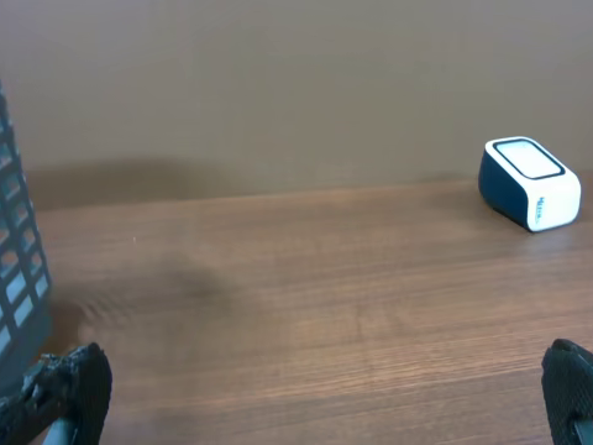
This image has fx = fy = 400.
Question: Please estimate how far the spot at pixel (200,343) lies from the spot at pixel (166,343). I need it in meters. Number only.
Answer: 0.030

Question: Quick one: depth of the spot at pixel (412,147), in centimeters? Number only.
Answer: 62.3

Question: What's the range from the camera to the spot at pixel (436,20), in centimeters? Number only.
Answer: 53.3

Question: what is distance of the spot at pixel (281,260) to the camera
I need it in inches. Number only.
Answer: 18.0

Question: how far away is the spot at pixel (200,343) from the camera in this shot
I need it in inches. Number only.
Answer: 13.9

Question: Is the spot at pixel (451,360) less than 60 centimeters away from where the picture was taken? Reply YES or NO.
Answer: YES

